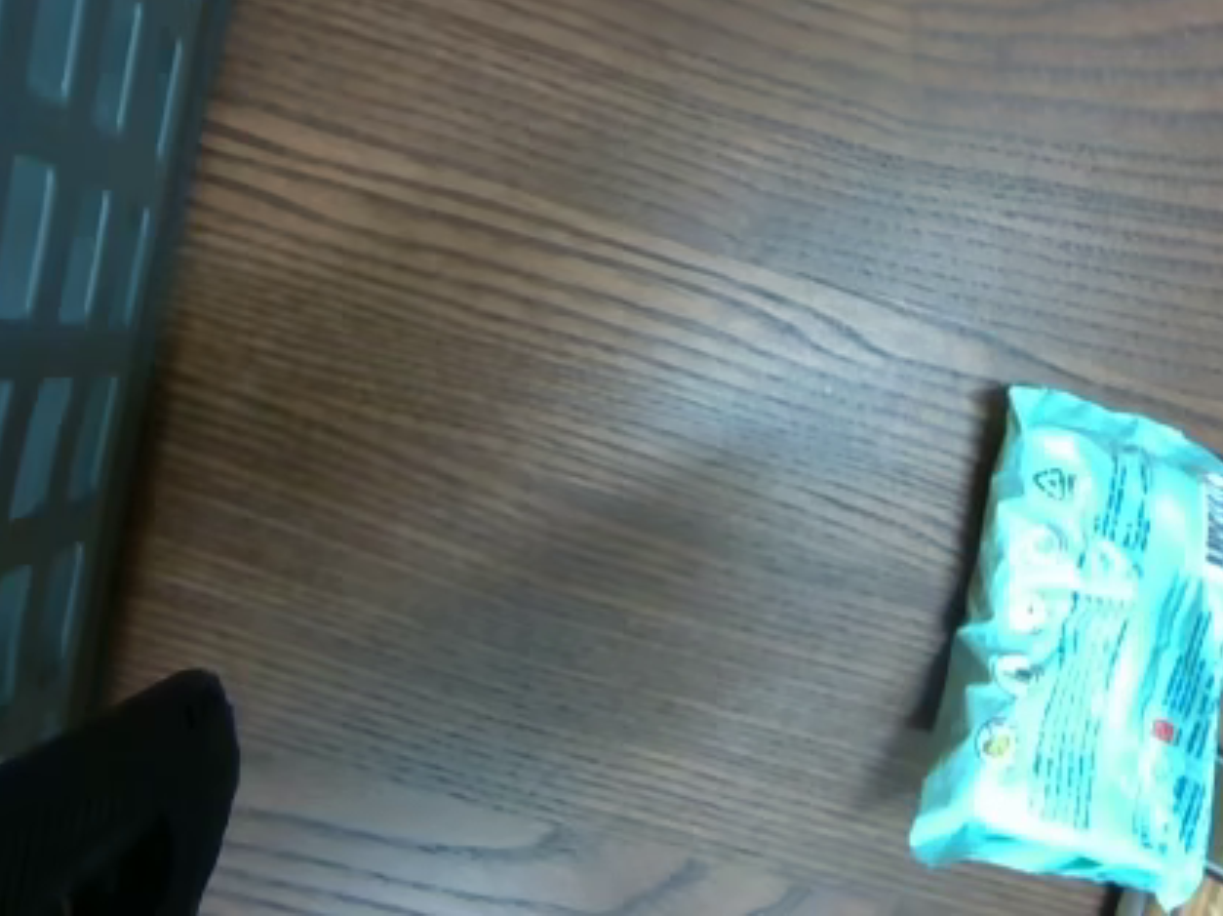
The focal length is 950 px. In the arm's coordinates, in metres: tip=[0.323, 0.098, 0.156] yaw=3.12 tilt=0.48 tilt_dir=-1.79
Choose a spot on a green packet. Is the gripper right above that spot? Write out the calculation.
Green packet: pixel (1130, 525)
Where the gripper would land: (652, 520)
Gap right in the image ≈ 0.125 m
Gap up in the image ≈ 0.002 m
Image right, in the arm's axes = (cos(yaw), sin(yaw)) = (cos(3.12), sin(3.12)) = (-1.000, 0.022)
Image up, in the arm's axes = (-sin(yaw), cos(yaw)) = (-0.022, -1.000)
Move = gap right × image right + gap up × image up = 0.125 × (-1.000, 0.022) + 0.002 × (-0.022, -1.000) = (-0.125, 0.001) m
New position = tip + move = (0.323, 0.098) + (-0.125, 0.001) = (0.198, 0.099) m
Distance to move = √((-0.125)² + 0.001²) = 0.125 m
Lined up (within 0.02 m)? 0.125 ≥ 0.02, so no
